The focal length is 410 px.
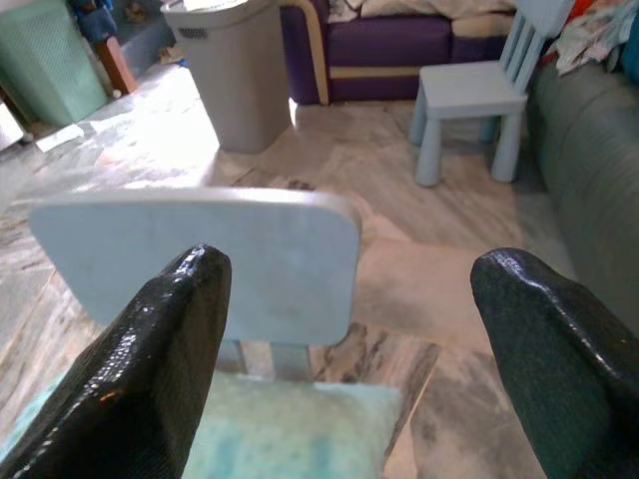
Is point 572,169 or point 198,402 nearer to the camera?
point 198,402

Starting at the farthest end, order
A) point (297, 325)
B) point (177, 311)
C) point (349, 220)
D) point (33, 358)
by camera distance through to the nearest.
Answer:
1. point (33, 358)
2. point (297, 325)
3. point (349, 220)
4. point (177, 311)

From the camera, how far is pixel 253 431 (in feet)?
1.326

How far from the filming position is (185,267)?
0.084m

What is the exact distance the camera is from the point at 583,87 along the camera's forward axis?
926mm

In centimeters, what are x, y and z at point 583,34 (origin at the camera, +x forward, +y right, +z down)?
(97.6, 63.8, -49.0)

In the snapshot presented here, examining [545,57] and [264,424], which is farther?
[545,57]

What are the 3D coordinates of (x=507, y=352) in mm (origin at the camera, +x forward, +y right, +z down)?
(87, 40, 25)

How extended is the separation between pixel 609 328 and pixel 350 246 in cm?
30.7

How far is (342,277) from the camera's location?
394 mm

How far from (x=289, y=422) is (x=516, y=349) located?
0.374m

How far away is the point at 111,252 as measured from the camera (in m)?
0.439

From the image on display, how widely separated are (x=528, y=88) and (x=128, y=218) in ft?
3.922

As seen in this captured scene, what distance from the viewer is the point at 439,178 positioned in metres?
1.378

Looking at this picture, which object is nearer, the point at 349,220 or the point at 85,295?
the point at 349,220

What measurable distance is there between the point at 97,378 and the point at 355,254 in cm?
32.6

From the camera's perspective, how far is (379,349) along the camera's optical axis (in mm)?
980

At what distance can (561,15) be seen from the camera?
38.86 inches

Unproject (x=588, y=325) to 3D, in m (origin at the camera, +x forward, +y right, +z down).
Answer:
(0.066, 0.044, 0.014)

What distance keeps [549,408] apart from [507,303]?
0.071 feet

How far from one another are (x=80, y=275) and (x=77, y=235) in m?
0.061

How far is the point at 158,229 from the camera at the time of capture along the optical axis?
407 millimetres

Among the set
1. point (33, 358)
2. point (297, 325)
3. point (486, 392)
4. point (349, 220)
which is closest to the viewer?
point (349, 220)
